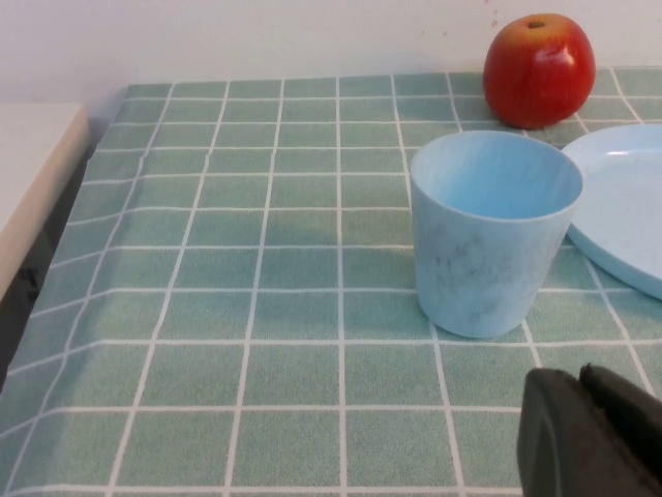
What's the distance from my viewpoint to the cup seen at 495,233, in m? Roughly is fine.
The cup seen at 495,233 sits about 0.28 m away.
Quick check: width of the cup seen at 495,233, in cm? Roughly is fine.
7 cm
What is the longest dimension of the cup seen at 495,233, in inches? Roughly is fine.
Best guess, 4 in.
